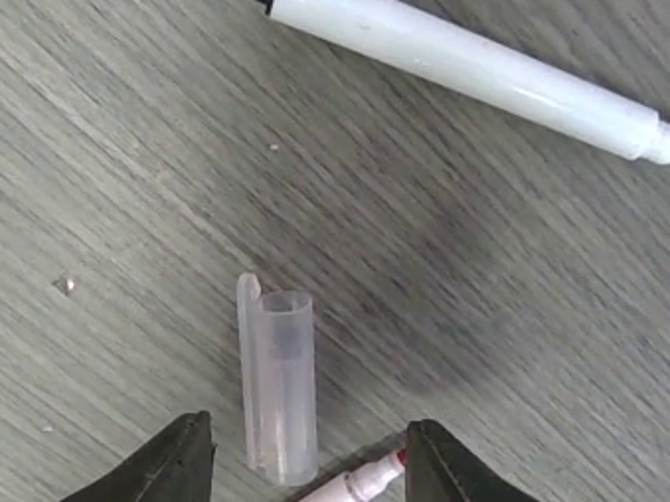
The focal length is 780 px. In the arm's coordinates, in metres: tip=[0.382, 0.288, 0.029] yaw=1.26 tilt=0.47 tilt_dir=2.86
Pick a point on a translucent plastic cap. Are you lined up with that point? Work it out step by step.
Translucent plastic cap: pixel (277, 319)
Spot straight below the gripper: (308, 399)
Gap right in the image ~ -0.006 m
Gap up in the image ~ 0.017 m
Image right, in the arm's axes = (cos(yaw), sin(yaw)) = (cos(1.26), sin(1.26)) = (0.306, 0.952)
Image up, in the arm's axes = (-sin(yaw), cos(yaw)) = (-0.952, 0.306)
Move = gap right * image right + gap up * image up = -0.006 * (0.306, 0.952) + 0.017 * (-0.952, 0.306) = (-0.018, -0.001) m
New position = tip + move = (0.382, 0.288) + (-0.018, -0.001) = (0.364, 0.287) m
Distance to move = sqrt((-0.018)**2 + (-0.001)**2) = 0.018 m
Lined up (within 0.02 m)? 0.018 < 0.02, so yes
